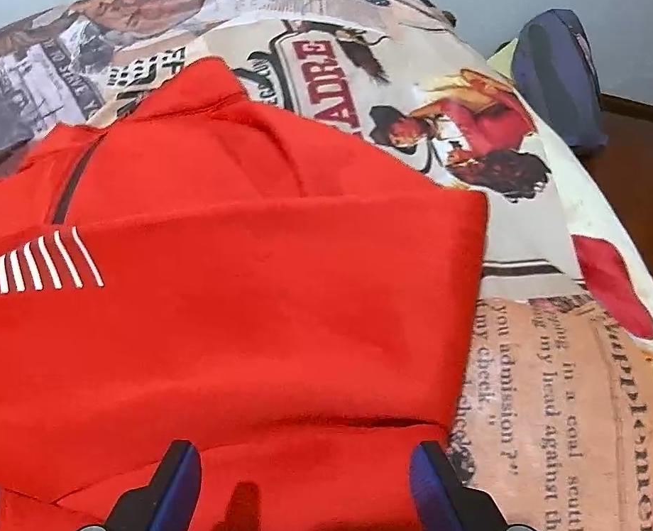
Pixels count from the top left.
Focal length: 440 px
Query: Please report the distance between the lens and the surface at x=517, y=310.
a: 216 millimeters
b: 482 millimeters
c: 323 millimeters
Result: a
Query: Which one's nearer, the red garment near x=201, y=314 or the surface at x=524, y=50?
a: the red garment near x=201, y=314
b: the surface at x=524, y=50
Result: a
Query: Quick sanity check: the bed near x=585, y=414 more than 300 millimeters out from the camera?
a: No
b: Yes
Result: a
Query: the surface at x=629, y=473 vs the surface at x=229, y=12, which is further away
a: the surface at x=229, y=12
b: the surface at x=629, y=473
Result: a
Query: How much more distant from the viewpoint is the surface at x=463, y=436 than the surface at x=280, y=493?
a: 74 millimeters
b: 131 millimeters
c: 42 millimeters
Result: c
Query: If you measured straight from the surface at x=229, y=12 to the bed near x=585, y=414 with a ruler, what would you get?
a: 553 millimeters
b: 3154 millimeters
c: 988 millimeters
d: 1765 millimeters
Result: a
